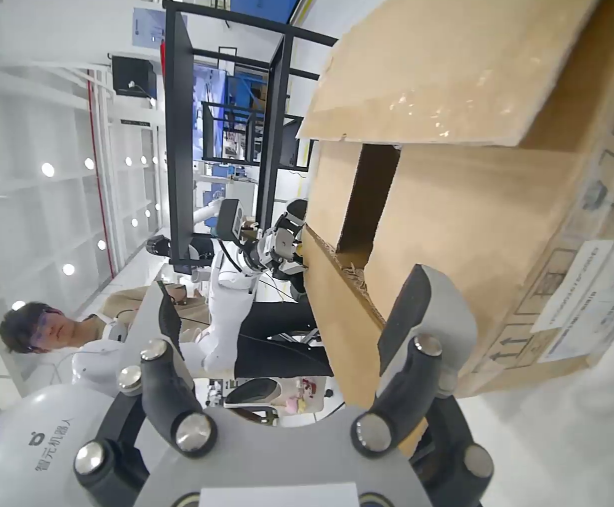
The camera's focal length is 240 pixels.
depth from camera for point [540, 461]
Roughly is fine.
0.2 m.
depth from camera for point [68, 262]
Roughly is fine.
3.8 m.
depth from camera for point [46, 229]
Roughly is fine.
3.4 m.
